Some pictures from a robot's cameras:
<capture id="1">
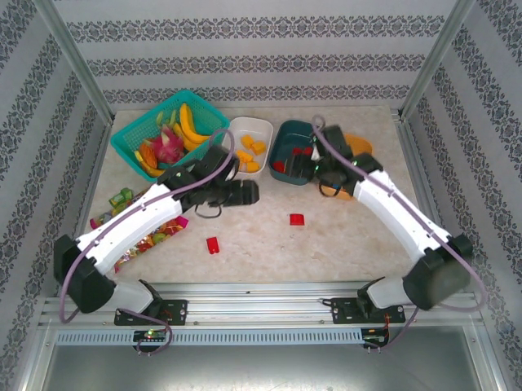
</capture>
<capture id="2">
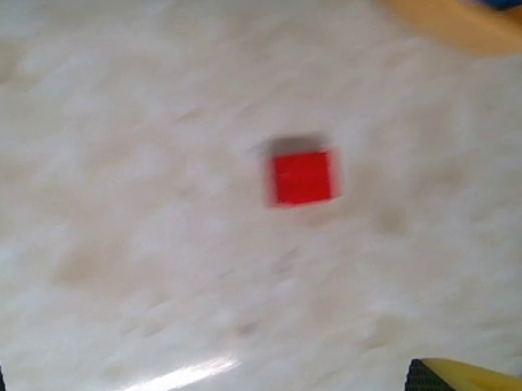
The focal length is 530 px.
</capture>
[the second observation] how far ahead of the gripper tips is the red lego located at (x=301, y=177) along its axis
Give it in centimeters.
22.2 cm

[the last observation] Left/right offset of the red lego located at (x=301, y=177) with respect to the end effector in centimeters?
right 5.9 cm

